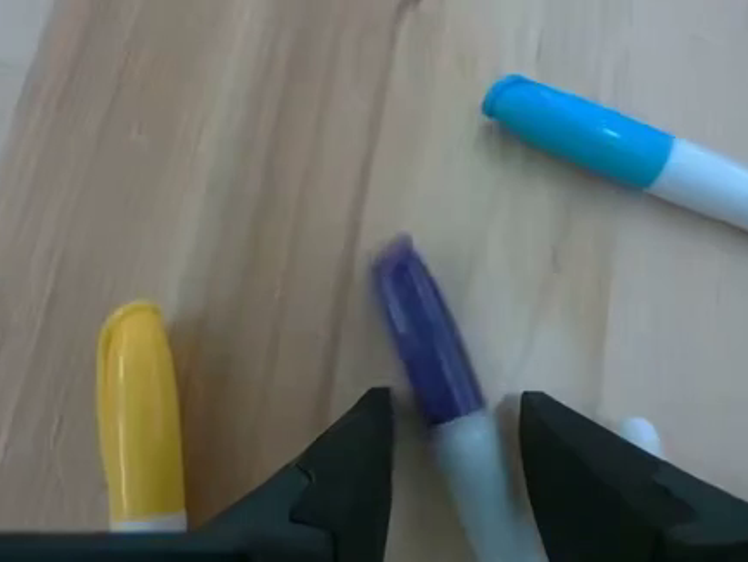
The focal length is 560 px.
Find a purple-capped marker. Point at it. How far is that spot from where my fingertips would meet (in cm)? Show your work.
Where the fingertips would meet: pixel (454, 409), depth ≈ 10.9 cm
Purple-capped marker: pixel (425, 353), depth ≈ 9.9 cm
Ahead = object depth − fingertip depth = 9.9 − 10.9 = -1.0 cm
Right of the fingertips ≈ -0.6 cm
Down from the fingertips ≈ -1.2 cm
Straight-line distance = √(ahead² + right² + down²) = √((-1.0)² + (-0.6)² + (-1.2)²) = 1.7 cm
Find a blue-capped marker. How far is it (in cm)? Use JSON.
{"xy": [659, 165], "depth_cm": 10.6}
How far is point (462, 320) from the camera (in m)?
0.108
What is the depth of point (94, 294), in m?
0.107
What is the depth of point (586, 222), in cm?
11.3
